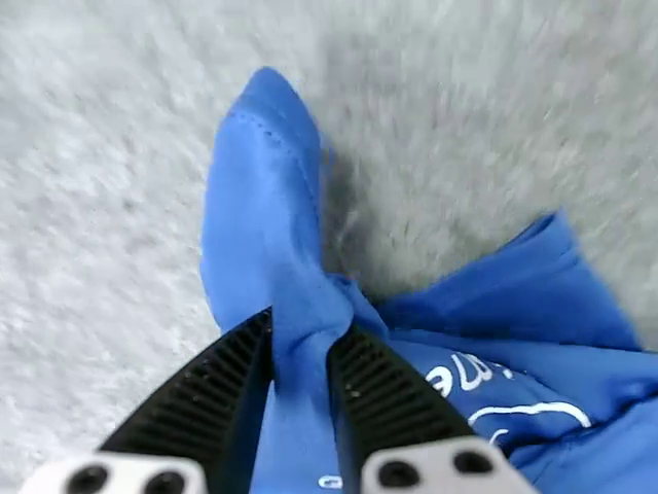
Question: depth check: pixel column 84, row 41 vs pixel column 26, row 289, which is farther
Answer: Pixel column 26, row 289.

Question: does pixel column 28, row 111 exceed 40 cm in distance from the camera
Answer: No.

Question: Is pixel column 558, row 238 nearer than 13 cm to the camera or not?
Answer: No.

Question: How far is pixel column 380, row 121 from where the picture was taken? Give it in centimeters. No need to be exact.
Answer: 18 cm.

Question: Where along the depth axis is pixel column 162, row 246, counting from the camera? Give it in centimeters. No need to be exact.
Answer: 20 cm.

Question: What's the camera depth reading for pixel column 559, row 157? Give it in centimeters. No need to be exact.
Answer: 18 cm.

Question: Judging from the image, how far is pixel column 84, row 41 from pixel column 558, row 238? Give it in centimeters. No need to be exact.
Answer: 20 cm.

